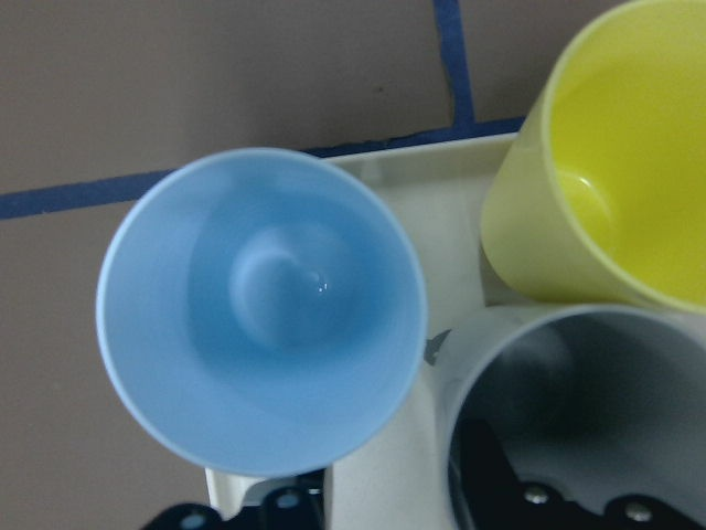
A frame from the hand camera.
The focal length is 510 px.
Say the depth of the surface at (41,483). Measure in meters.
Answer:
0.208m
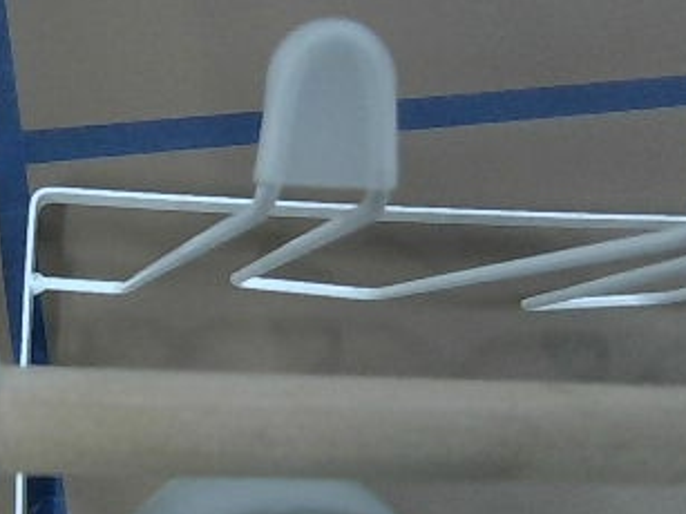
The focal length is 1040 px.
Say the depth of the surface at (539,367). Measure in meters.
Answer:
0.321m
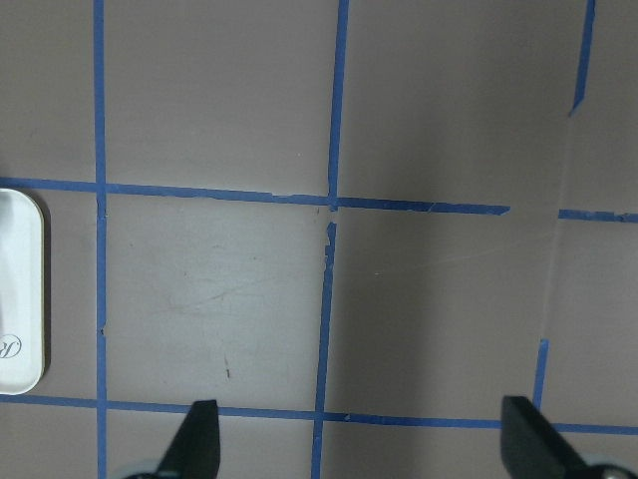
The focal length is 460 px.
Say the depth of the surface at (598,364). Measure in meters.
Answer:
0.509m
